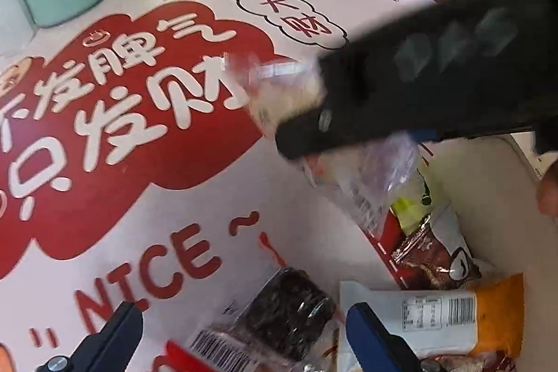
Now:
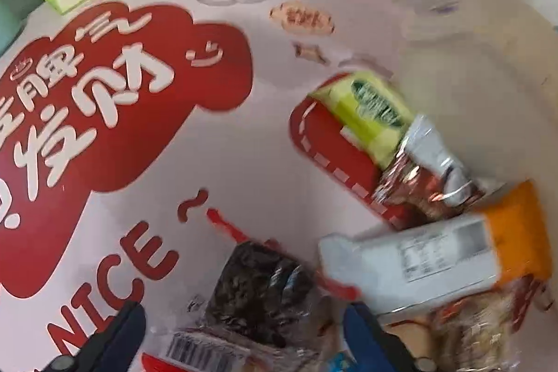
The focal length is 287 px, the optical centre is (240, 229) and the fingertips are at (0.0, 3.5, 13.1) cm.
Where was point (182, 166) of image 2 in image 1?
[242, 186]
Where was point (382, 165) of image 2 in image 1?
[406, 232]
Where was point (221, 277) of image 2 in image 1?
[260, 292]
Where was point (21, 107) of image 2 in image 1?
[91, 77]
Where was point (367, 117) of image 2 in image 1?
[403, 189]
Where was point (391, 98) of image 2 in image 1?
[426, 179]
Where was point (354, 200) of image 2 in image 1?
[376, 255]
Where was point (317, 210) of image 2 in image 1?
[345, 256]
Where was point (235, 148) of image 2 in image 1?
[291, 184]
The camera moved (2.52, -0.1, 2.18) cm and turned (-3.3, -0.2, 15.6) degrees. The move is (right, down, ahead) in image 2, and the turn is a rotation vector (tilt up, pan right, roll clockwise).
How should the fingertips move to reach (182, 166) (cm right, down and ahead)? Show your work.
Match in image 1: (242, 186)
Lens distortion: small
With the camera's turn undone = (242, 186) rotated by (3.3, 0.2, -15.6) degrees = (229, 170)
Parallax in x = 229 − 182 = 47 px
Pixels from centre = 229 − 240 = -11 px
Depth = (focal length × move right − pixels from centre × move ahead) / parallax = (287 × 2.52 − (-11) × 2.18) / 47 = (723.24 − (-23.98)) / 47 = 747.22 / 47 = 15.9 cm
Right of the camera ≈ -3.4 cm
Down from the camera ≈ -3.6 cm
Offset = (right, down, depth) − fingertips = (-3.4, -3.6, 15.9) − (0.0, 3.5, 13.1) = (-3.4, -7.1, 2.8) cm
Between the fingers? no
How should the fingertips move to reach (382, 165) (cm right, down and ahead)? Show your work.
Match in image 1: (406, 232)
Lens distortion: too large to triangulate
Depth by eye ≈ 13.8 cm
Right of the camera ≈ 7.6 cm
Down from the camera ≈ -3.4 cm
Offset = (right, down, depth) − fingertips = (7.6, -3.4, 13.8) − (0.0, 3.5, 13.1) = (7.6, -6.9, 0.7) cm
Between the fingers? no
